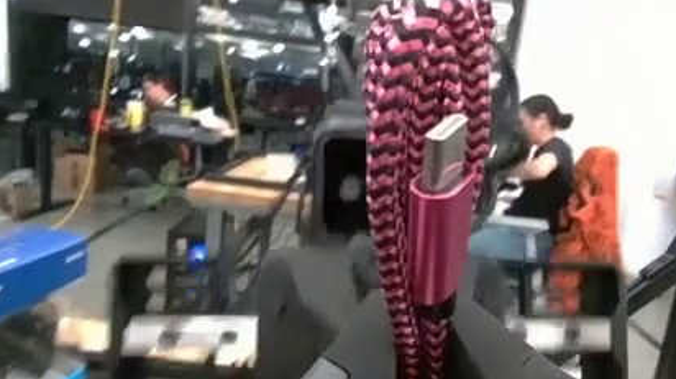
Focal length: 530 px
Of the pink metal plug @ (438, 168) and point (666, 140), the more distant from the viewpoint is point (666, 140).
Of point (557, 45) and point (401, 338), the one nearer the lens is point (401, 338).
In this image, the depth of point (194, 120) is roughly 3.68 metres.
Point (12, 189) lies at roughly 3.68 metres from the camera.
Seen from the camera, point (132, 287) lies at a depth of 0.18 metres.
